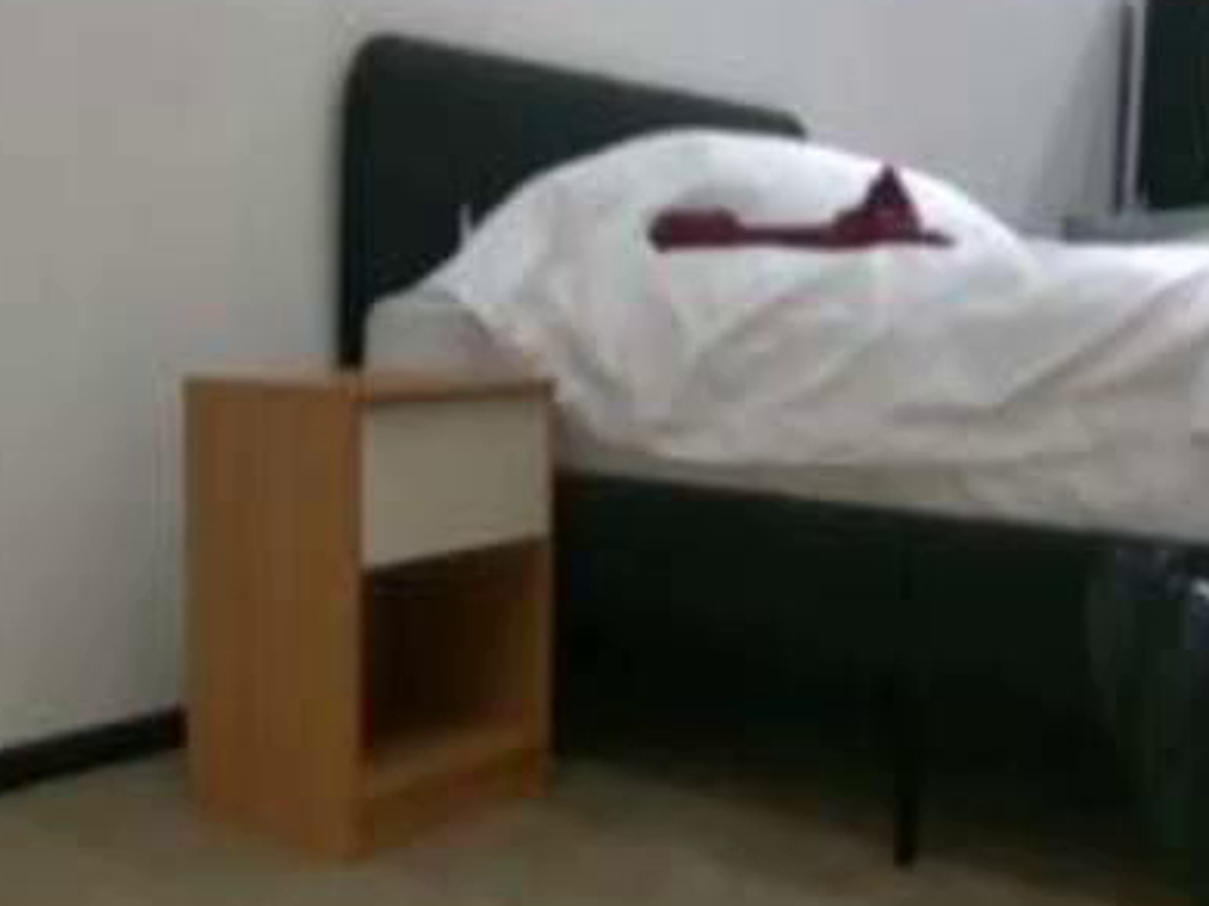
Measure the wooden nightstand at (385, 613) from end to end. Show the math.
True size ≈ 47.8 cm
Edge pixels: (190, 613), (548, 613)
Size in the image = 548 − 190 = 358 px
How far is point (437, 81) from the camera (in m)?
2.42
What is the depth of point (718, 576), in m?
1.93
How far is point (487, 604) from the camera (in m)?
2.06
